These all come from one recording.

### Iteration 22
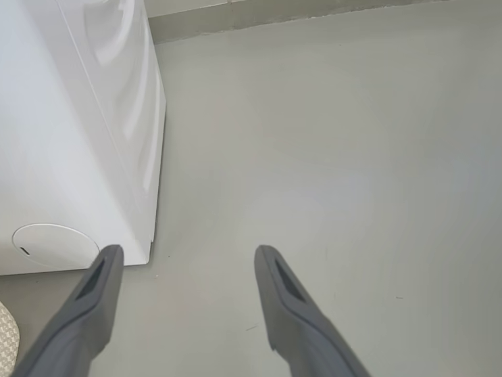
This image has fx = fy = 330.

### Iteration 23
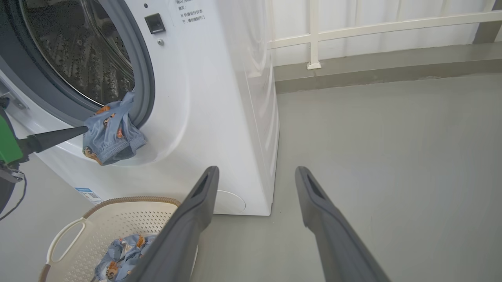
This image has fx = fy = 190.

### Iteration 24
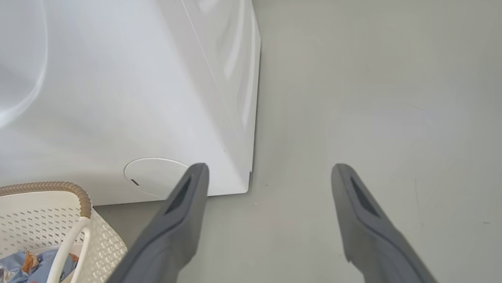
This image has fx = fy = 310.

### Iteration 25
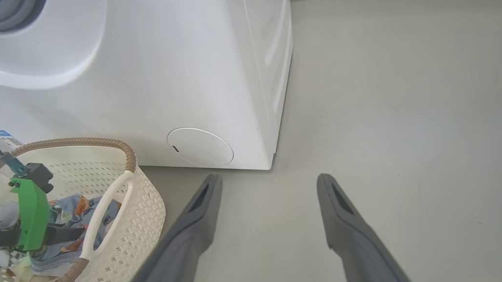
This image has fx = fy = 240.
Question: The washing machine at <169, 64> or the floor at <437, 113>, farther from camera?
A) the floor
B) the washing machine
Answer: A

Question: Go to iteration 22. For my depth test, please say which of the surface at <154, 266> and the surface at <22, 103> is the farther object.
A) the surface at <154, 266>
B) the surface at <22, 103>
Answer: A

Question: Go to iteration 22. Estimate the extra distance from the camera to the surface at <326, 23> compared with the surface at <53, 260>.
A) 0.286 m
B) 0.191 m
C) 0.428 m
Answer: C

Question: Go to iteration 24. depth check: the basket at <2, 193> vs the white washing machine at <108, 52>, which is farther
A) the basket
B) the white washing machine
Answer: A

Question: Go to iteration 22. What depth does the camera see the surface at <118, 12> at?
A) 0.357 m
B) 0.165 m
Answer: A

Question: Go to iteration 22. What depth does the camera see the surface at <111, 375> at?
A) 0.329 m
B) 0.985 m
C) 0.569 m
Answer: A

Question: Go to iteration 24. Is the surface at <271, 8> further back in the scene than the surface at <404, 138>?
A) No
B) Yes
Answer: B

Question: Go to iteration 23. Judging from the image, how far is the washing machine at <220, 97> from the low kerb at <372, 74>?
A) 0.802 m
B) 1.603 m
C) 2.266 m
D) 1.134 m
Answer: A

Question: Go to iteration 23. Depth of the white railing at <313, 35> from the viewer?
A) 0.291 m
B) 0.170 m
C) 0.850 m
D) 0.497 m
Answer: C

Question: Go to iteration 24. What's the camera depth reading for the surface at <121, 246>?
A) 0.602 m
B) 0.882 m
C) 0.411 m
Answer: C

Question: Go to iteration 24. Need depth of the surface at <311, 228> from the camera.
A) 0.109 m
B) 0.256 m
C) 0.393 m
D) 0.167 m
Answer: C

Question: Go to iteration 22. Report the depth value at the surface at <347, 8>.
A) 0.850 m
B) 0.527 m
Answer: A

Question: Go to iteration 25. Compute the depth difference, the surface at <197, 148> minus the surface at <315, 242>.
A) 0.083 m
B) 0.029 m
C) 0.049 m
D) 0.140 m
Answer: C

